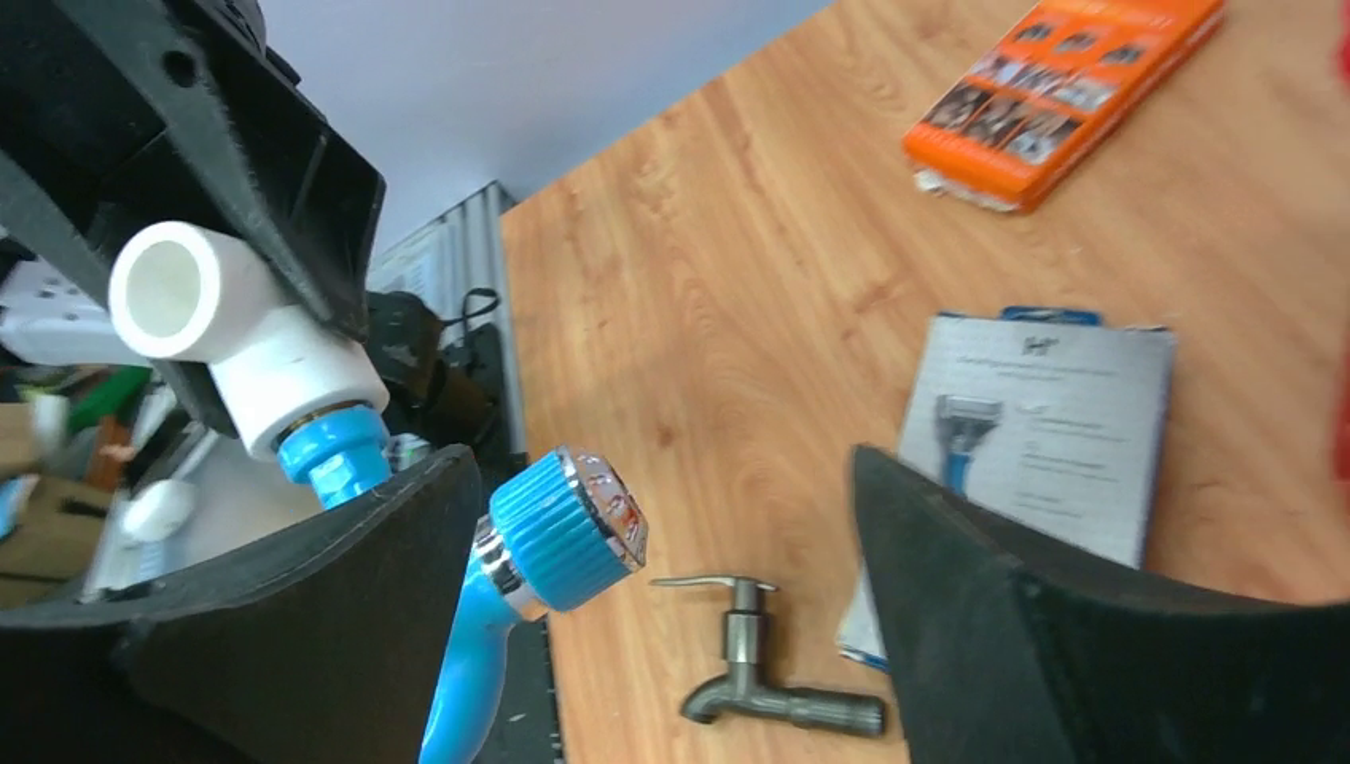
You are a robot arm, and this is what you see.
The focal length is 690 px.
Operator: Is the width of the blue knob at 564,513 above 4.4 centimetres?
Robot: No.
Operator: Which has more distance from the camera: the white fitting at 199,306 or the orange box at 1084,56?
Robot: the orange box
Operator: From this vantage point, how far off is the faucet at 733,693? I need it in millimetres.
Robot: 358 millimetres or so.
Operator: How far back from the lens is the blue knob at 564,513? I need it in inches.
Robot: The blue knob at 564,513 sits about 6.4 inches away.
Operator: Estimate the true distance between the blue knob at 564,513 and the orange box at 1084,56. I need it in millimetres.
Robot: Best guess: 462 millimetres.
